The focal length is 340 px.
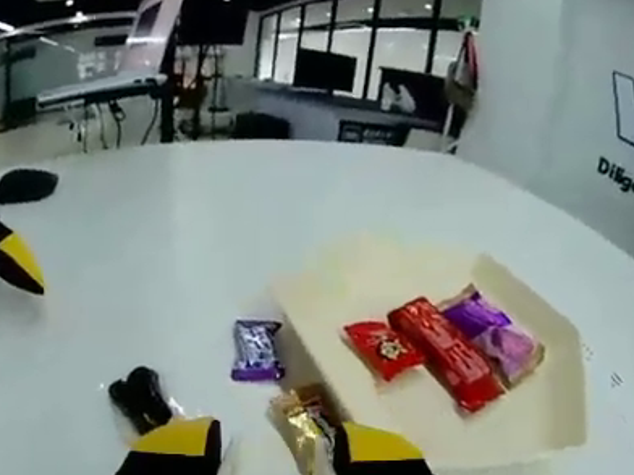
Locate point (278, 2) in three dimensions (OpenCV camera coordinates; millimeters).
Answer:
(-490, -4059, 4839)

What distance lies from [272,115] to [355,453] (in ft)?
9.712

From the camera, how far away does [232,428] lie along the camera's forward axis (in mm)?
134

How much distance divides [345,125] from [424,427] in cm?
214.7

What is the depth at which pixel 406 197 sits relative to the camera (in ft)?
1.599

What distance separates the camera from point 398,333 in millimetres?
194

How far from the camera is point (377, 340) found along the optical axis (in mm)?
184

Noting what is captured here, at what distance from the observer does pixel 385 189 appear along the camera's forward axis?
503 millimetres

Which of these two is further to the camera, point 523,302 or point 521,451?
point 523,302

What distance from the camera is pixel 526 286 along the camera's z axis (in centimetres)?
23.7

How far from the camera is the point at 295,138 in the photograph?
256.7cm

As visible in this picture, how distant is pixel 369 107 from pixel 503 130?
1011 mm

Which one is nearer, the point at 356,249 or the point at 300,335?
the point at 300,335

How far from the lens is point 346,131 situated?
7.069 feet

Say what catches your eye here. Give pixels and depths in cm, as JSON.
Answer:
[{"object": "white counter", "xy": [138, 238], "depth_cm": 27.2}, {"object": "black candy", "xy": [138, 395], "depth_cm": 12.9}, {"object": "beige tray", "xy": [542, 424], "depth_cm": 14.2}, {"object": "gold-wrapped candy", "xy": [300, 417], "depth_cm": 13.9}, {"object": "purple wrapped candy", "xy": [256, 348], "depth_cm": 17.4}]

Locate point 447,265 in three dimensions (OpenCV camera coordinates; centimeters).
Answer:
(11.1, 2.2, 27.6)

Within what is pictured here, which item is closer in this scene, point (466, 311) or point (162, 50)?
point (466, 311)

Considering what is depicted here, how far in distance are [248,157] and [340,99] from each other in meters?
2.244
